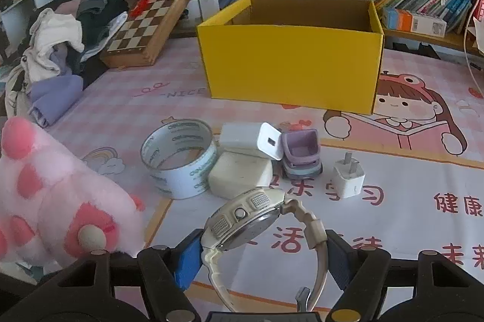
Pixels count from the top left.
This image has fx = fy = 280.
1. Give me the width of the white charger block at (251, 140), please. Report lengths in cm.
About 3.2cm.
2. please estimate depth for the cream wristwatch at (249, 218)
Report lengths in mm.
About 124mm.
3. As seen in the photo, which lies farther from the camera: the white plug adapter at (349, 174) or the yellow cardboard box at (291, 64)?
The yellow cardboard box.
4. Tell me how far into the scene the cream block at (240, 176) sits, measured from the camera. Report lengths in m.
About 0.266m.
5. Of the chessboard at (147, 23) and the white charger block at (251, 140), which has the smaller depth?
The white charger block.
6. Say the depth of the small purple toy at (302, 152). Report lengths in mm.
About 275mm.
